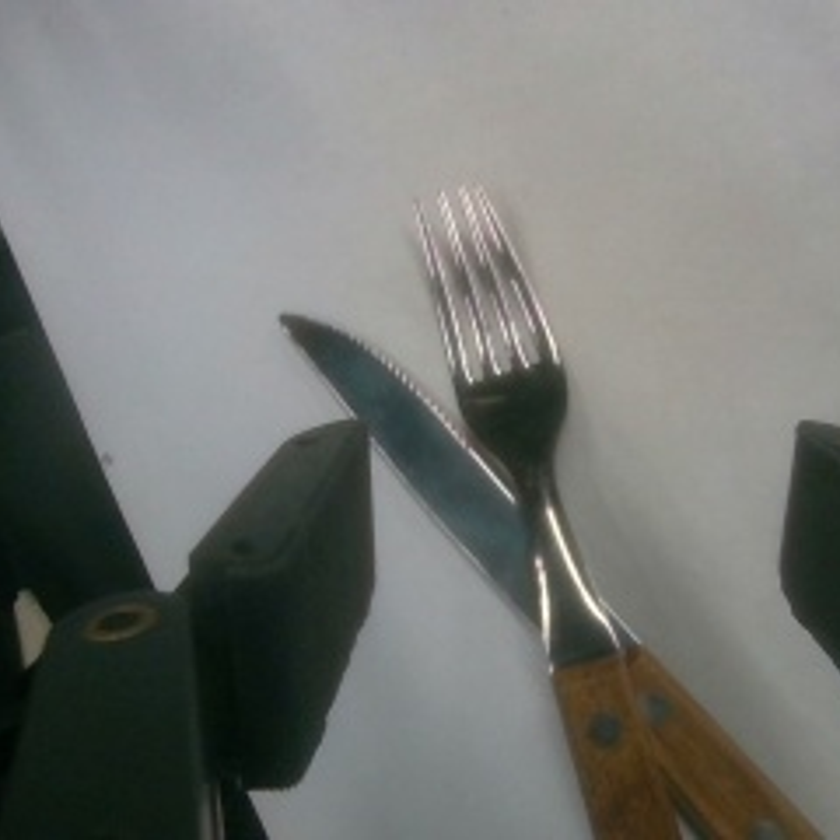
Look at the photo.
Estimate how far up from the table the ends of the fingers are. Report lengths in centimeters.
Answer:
The drop is 4.9 cm.
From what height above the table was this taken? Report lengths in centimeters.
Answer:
It's 15.8 cm up.
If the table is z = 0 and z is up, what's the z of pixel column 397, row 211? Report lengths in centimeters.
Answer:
It's 0.0 cm up.
